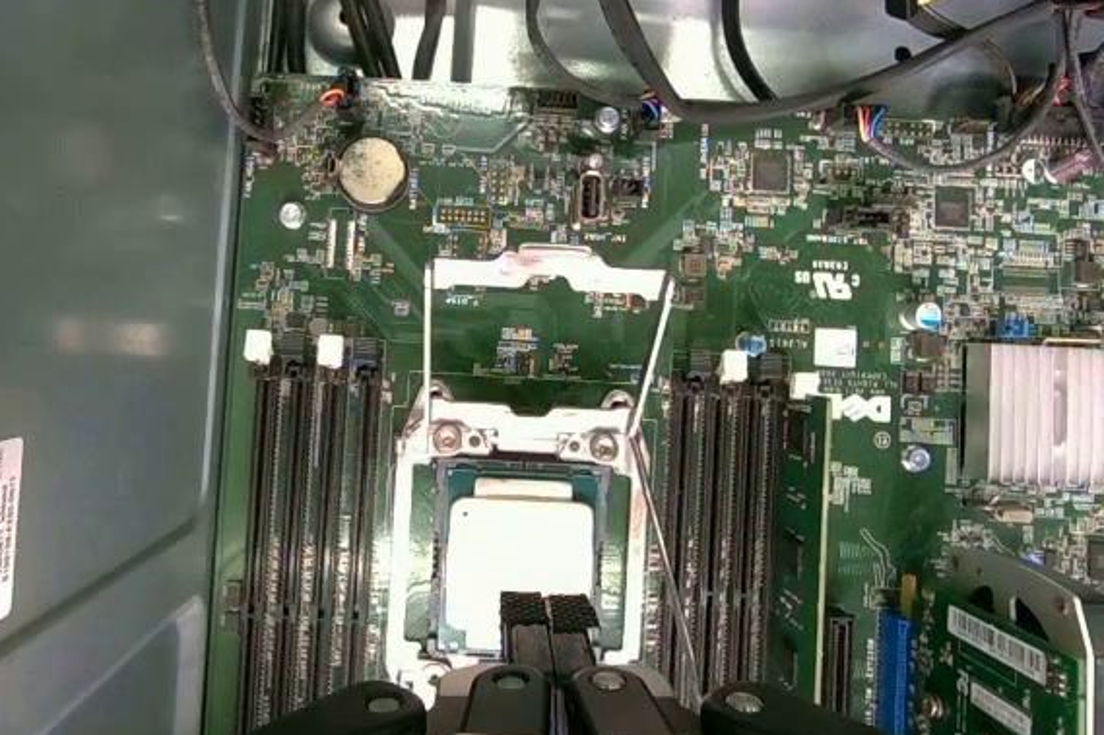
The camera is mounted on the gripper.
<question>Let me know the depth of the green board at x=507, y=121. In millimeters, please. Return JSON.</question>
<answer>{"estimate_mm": 237}</answer>
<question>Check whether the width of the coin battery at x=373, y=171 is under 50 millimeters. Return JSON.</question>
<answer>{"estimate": true}</answer>
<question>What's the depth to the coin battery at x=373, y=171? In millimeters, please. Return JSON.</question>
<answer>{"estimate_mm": 230}</answer>
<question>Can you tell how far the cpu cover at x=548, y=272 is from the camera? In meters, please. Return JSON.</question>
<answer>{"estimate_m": 0.232}</answer>
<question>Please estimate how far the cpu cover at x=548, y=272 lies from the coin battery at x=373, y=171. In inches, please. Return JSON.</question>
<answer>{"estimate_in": 2.4}</answer>
